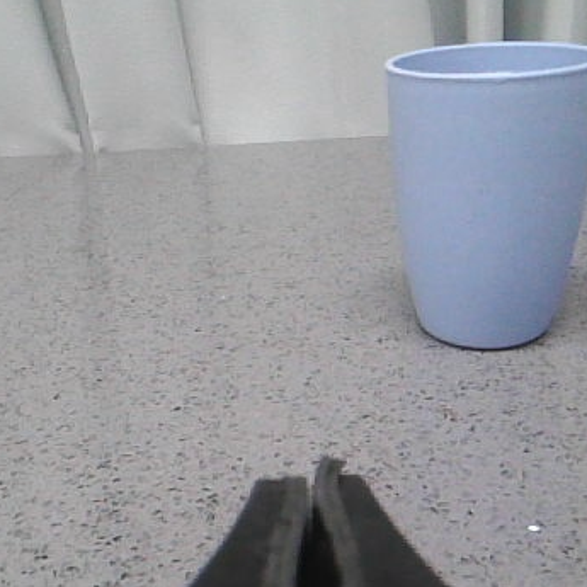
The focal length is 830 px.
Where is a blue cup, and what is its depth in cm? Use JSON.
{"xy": [494, 121], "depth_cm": 27.0}
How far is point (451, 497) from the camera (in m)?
0.24
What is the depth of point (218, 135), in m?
0.65
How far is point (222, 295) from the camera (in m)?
0.39
